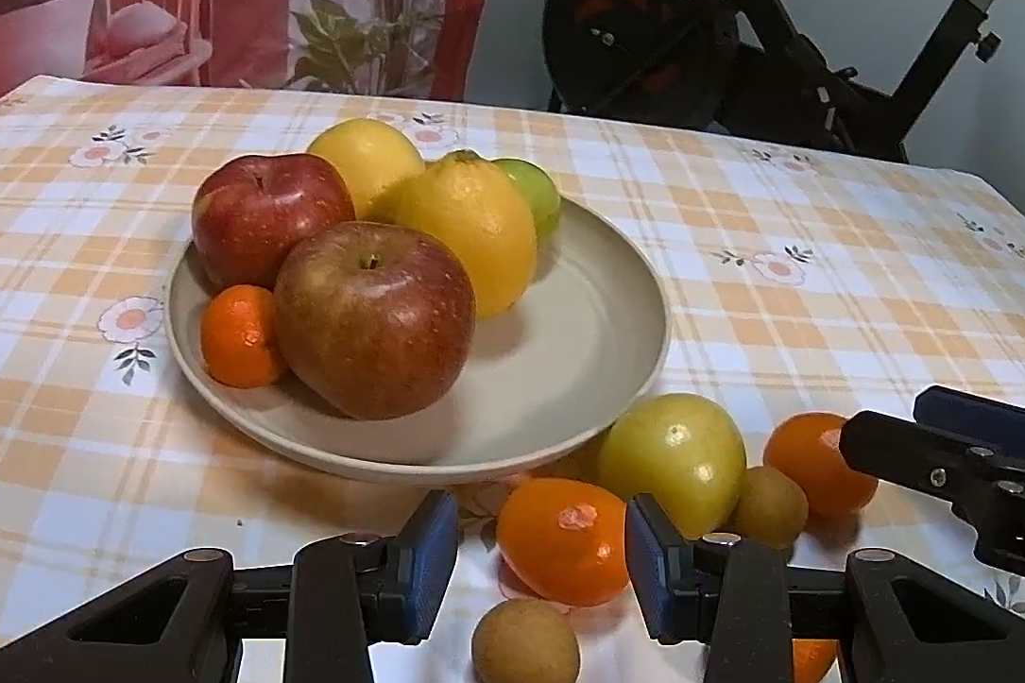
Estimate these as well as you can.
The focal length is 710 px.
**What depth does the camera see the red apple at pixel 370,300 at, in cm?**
The red apple at pixel 370,300 sits about 20.1 cm away.

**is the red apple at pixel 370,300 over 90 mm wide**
no

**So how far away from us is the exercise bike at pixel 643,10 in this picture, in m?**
It's 1.292 m away.

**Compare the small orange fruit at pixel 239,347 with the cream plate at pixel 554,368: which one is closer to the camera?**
The small orange fruit, it seems.

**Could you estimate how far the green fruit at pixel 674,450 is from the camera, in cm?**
Maybe 20.2 cm.

